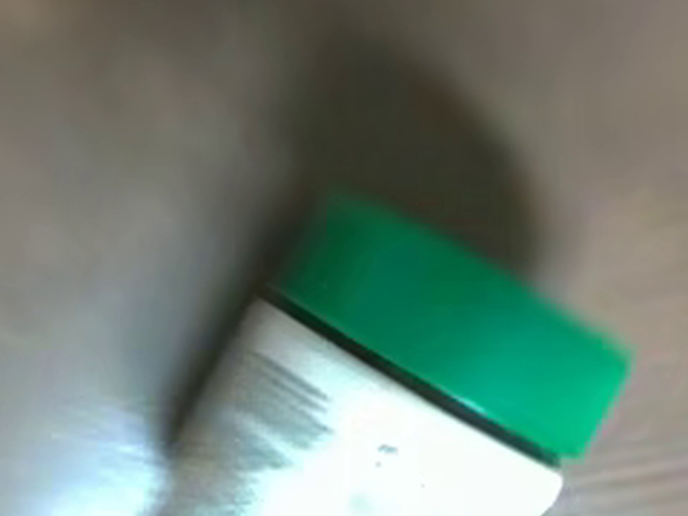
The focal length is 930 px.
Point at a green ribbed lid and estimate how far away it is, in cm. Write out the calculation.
Location: (385, 282)
Edges: (308, 235), (605, 413)
Size in pixels = √((605 − 308)² + (413 − 235)²) = 346 px
Real size ≈ 6.7 cm
Distance = focal length × real size ÷ size in pixels = 930 × 6.7 ÷ 346 = 18.0 cm
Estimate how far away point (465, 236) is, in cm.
22.2
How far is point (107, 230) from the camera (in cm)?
21.9
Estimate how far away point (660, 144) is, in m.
0.22
